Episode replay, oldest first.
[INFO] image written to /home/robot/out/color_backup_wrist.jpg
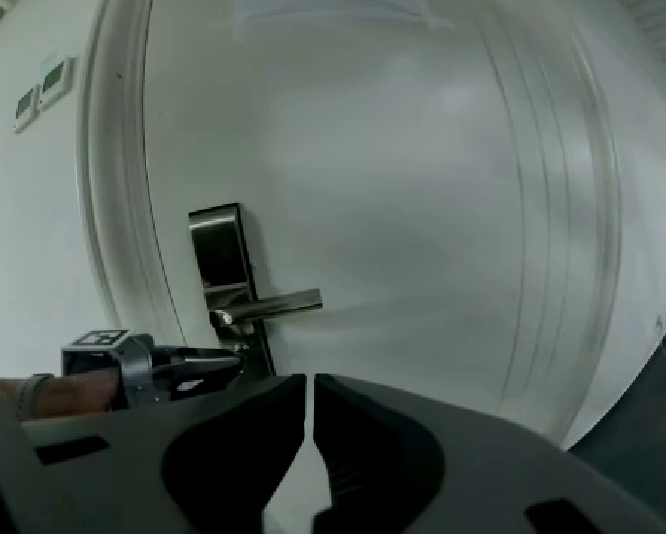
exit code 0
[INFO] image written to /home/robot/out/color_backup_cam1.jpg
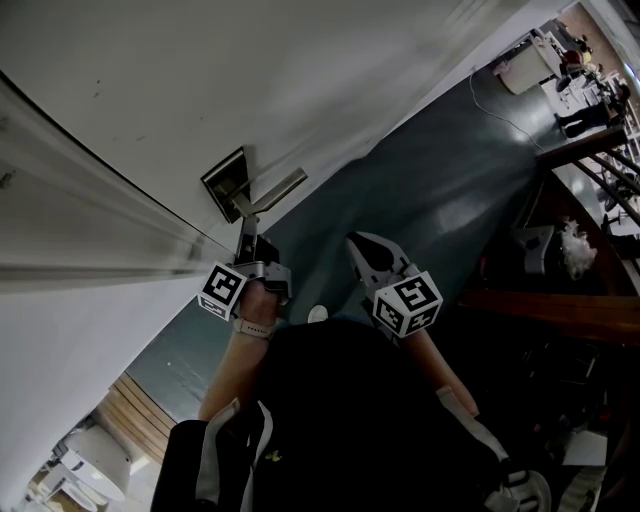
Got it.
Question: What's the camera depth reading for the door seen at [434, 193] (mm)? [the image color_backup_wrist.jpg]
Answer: approximately 301 millimeters

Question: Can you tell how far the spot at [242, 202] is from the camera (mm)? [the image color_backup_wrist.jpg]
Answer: approximately 273 millimeters

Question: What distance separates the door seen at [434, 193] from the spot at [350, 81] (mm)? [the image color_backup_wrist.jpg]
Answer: approximately 196 millimeters

